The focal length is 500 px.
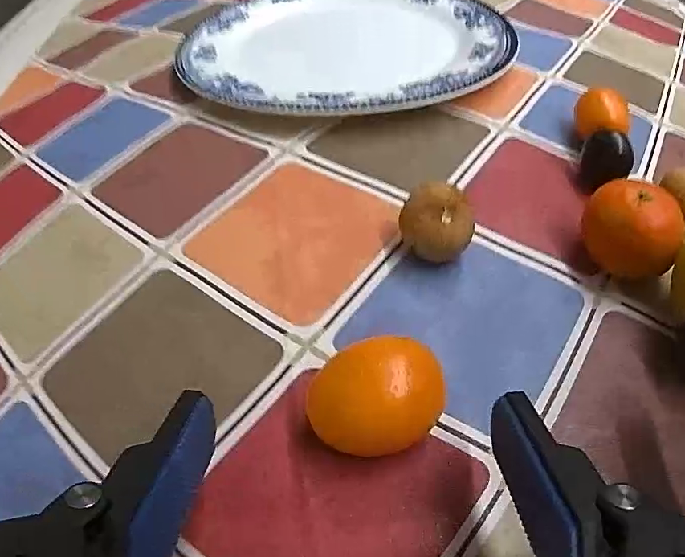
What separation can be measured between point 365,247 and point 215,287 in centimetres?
5.8

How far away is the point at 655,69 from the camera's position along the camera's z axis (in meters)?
0.286

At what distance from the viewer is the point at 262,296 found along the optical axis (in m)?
0.174

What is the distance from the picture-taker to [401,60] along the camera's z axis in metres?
0.275

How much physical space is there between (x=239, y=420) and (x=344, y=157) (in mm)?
129

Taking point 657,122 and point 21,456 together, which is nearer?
point 21,456

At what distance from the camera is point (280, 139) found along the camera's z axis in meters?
0.234

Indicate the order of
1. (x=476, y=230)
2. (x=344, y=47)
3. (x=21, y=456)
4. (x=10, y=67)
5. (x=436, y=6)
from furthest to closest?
(x=10, y=67) > (x=436, y=6) > (x=344, y=47) > (x=476, y=230) > (x=21, y=456)

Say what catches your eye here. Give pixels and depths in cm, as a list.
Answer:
- small orange [377, 406]: 12.2 cm

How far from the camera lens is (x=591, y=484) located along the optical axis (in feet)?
0.245

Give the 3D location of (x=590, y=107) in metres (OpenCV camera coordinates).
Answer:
(0.119, -0.082, 0.206)

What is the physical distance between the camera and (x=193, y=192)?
0.212 meters

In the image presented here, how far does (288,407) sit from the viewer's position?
0.147m

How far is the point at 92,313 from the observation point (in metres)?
0.173

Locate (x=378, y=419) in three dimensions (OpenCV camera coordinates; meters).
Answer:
(0.009, 0.036, 0.121)

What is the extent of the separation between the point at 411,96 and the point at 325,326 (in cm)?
13.0

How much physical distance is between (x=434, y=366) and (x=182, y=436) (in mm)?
68

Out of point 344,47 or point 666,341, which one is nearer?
point 666,341
